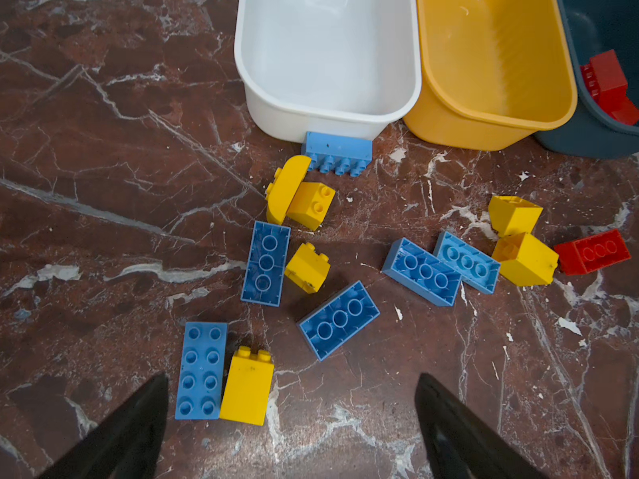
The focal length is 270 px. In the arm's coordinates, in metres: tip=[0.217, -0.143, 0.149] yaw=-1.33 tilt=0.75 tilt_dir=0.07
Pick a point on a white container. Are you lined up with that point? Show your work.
White container: at (328, 57)
Spot straight below the gripper: (263, 352)
Offset right in the picture ≈ 0.069 m
Offset up in the picture ≈ 0.293 m
Picture right, in the arm's axes = (cos(yaw), sin(yaw)) = (cos(-1.33), sin(-1.33)) = (0.238, -0.971)
Picture up, in the arm's axes = (-sin(yaw), cos(yaw)) = (0.971, 0.238)
Move = offset right × picture right + offset up × picture up = 0.069 × (0.238, -0.971) + 0.293 × (0.971, 0.238) = (0.301, 0.003) m
New position = tip + move = (0.217, -0.143) + (0.301, 0.003) = (0.518, -0.140) m
Distance to move = √(0.301² + 0.003²) = 0.301 m
Lined up (within 0.02 m)? 0.301 ≥ 0.02, so no
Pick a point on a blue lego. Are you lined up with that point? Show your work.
Blue lego: at (349, 311)
Spot straight below the gripper: (263, 352)
Offset right in the picture ≈ 0.072 m
Offset up in the picture ≈ 0.029 m
Picture right, in the arm's axes = (cos(yaw), sin(yaw)) = (cos(-1.33), sin(-1.33)) = (0.238, -0.971)
Picture up, in the arm's axes = (-sin(yaw), cos(yaw)) = (0.971, 0.238)
Move = offset right × picture right + offset up × picture up = 0.072 × (0.238, -0.971) + 0.029 × (0.971, 0.238) = (0.045, -0.063) m
New position = tip + move = (0.217, -0.143) + (0.045, -0.063) = (0.262, -0.206) m
Distance to move = √(0.045² + (-0.063)²) = 0.077 m
Lined up (within 0.02 m)? 0.077 ≥ 0.02, so no
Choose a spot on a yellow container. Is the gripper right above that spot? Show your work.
Yellow container: at (498, 92)
Spot straight below the gripper: (263, 352)
Offset right in the picture ≈ 0.283 m
Offset up in the picture ≈ 0.273 m
Picture right, in the arm's axes = (cos(yaw), sin(yaw)) = (cos(-1.33), sin(-1.33)) = (0.238, -0.971)
Picture up, in the arm's axes = (-sin(yaw), cos(yaw)) = (0.971, 0.238)
Move = offset right × picture right + offset up × picture up = 0.283 × (0.238, -0.971) + 0.273 × (0.971, 0.238) = (0.332, -0.210) m
New position = tip + move = (0.217, -0.143) + (0.332, -0.210) = (0.549, -0.353) m
Distance to move = √(0.332² + (-0.210)²) = 0.393 m
Lined up (within 0.02 m)? 0.393 ≥ 0.02, so no
